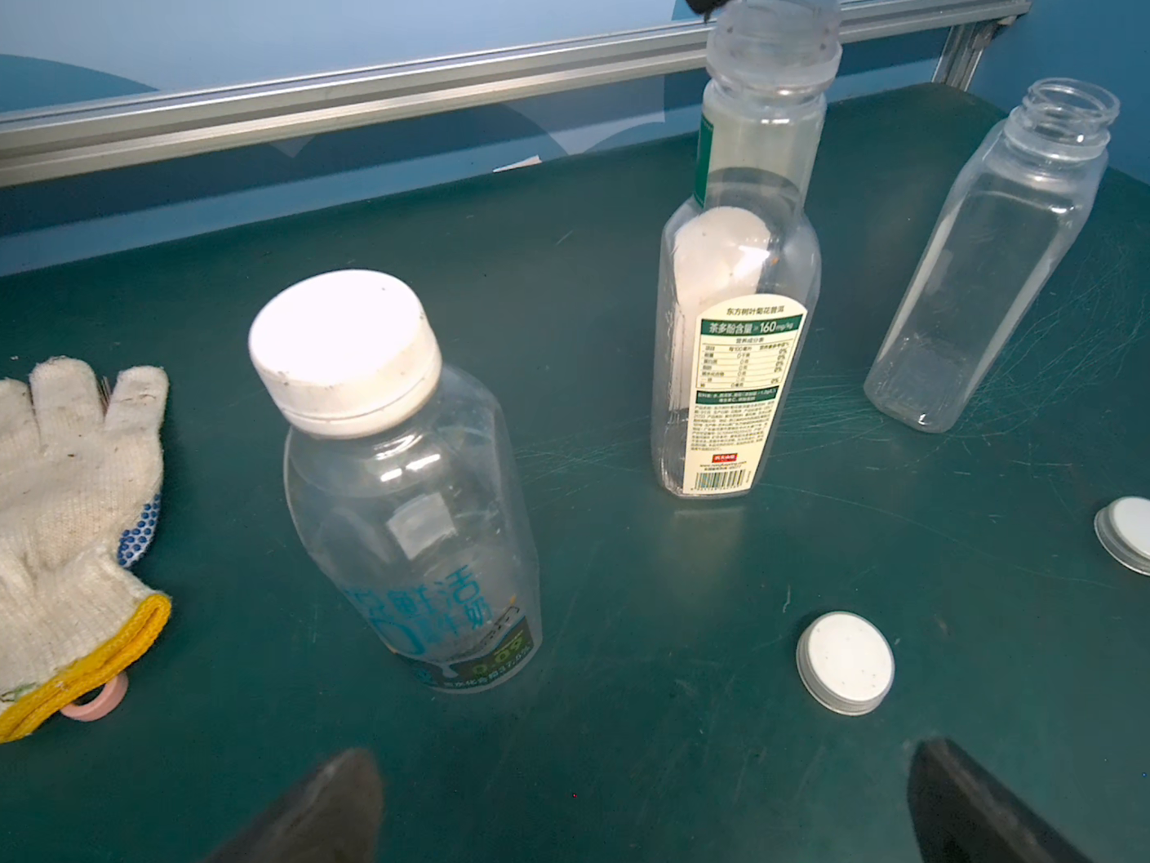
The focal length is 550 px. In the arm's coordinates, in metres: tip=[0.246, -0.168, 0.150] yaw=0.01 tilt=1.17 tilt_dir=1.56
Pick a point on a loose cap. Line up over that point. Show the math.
Loose cap: pixel (845, 661)
Going straight down, the gripper lands at: (629, 852)
Offset right in the image ≈ 0.092 m
Offset up in the image ≈ 0.062 m
Image right, in the arm's axes = (cos(yaw), sin(yaw)) = (cos(0.01), sin(0.01)) = (1.000, 0.010)
Image up, in the arm's axes = (-sin(yaw), cos(yaw)) = (-0.010, 1.000)
Move = offset right * image right + offset up * image up = 0.092 * (1.000, 0.010) + 0.062 * (-0.010, 1.000) = (0.091, 0.063) m
New position = tip + move = (0.246, -0.168) + (0.091, 0.063) = (0.337, -0.105) m
Distance to move = sqrt(0.091^2 + 0.063^2) = 0.111 m
Already lined up (within 0.02 m)? 0.111 >= 0.02, so no
